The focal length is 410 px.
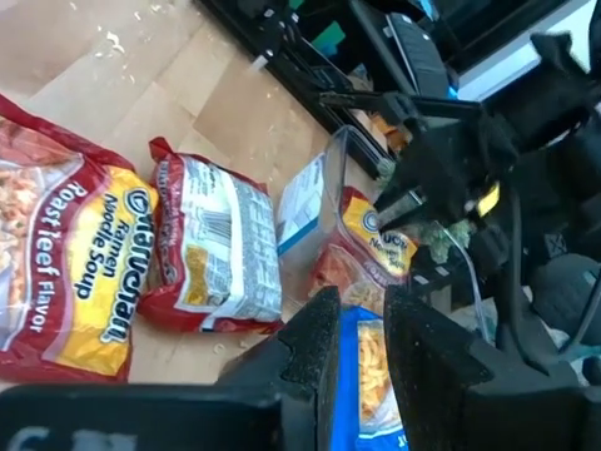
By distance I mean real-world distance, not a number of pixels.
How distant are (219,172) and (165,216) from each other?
6.2cm

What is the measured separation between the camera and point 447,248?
19.20 inches

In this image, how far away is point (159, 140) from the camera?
0.962 ft

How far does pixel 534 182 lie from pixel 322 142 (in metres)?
0.309

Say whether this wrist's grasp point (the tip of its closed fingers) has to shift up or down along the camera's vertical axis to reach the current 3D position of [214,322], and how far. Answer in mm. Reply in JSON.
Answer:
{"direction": "down", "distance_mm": 43}

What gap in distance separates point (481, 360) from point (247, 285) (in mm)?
218

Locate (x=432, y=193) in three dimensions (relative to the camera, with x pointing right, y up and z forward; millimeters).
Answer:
(106, 26, 320)

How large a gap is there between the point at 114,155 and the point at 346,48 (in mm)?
763

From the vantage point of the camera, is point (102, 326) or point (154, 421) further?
point (102, 326)

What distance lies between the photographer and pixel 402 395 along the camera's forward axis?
0.280 feet

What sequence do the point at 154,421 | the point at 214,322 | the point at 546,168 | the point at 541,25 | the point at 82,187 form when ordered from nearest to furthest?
the point at 154,421 → the point at 82,187 → the point at 214,322 → the point at 546,168 → the point at 541,25

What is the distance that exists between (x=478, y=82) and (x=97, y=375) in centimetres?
345.4

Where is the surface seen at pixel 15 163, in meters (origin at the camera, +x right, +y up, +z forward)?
(-0.145, 0.032, 0.213)

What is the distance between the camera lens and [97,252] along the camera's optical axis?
0.218 m

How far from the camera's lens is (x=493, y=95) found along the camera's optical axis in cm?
32.6

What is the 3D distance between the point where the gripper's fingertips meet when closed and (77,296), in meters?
0.156

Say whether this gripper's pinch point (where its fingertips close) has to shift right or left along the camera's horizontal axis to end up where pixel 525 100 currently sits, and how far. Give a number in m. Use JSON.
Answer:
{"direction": "right", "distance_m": 0.158}

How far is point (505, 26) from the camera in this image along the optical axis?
3.094m

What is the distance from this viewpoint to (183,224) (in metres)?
0.261

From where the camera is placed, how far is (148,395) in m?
0.036

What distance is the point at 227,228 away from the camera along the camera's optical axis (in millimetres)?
283

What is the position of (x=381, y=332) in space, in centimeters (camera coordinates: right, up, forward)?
(4.2, -5.6, 20.9)

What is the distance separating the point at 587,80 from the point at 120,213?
332 millimetres

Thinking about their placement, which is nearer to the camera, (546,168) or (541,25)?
(546,168)

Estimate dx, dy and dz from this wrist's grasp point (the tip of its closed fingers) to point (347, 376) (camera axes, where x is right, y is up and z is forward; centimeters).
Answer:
(0.7, -5.4, 8.8)

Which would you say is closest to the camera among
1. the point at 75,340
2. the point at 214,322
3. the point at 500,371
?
the point at 500,371

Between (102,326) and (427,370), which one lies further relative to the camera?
(102,326)
